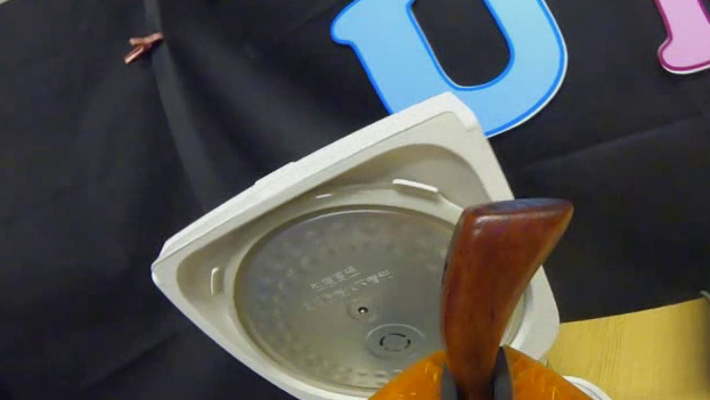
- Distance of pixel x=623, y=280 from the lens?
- 45.2 cm
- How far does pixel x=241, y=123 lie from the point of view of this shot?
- 76.7 cm
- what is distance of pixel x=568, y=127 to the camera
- 42.1 cm
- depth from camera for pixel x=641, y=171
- 38.0 cm
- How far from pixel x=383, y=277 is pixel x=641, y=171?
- 40.9 cm
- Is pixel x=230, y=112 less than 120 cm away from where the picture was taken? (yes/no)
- yes
